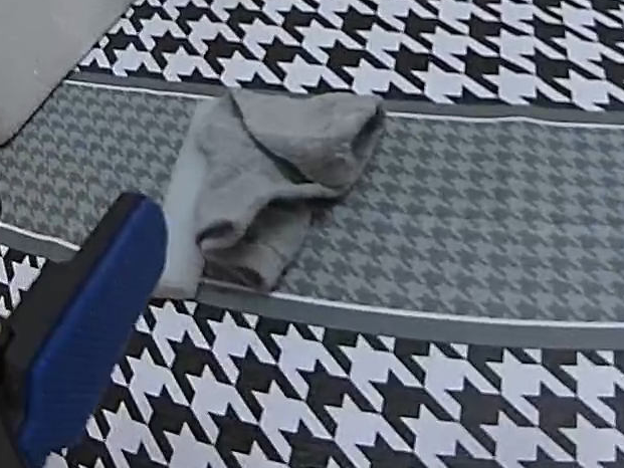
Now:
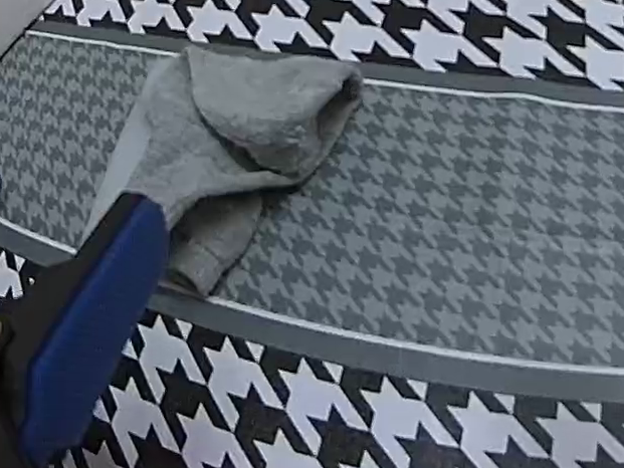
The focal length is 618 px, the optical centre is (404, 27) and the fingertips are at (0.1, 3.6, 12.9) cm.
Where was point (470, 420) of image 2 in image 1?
[507, 371]
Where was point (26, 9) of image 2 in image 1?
[64, 60]
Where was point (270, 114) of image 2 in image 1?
[321, 133]
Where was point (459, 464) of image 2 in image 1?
[502, 407]
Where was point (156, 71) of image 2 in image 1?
[201, 110]
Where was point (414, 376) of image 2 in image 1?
[456, 340]
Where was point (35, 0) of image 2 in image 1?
[72, 52]
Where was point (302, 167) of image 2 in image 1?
[346, 180]
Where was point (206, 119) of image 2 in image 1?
[261, 142]
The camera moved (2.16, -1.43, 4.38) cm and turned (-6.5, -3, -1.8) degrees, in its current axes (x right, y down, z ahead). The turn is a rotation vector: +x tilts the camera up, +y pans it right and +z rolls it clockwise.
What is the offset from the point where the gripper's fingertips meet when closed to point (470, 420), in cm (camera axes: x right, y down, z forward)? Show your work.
Match in image 1: (507, 371)
Lens distortion: too large to triangulate
Depth by eye ≈ 14.2 cm
Right of the camera ≈ 1.8 cm
Down from the camera ≈ 10.7 cm
From the fingertips = (right, down, depth) - fingertips = (1.8, 10.7, 14.2) - (0.1, 3.6, 12.9) = (1.7, 7.1, 1.3) cm
If I closed now, would that point be between the fingertips? no
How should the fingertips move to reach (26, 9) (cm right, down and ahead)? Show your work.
Match in image 1: (64, 60)
Lens distortion: too large to triangulate
Depth by eye ≈ 28.3 cm
Right of the camera ≈ -20.0 cm
Down from the camera ≈ -0.9 cm
From the fingertips = (right, down, depth) - fingertips = (-20.0, -0.9, 28.3) - (0.1, 3.6, 12.9) = (-20.1, -4.5, 15.4) cm
If I closed now, would that point be between the fingertips? no
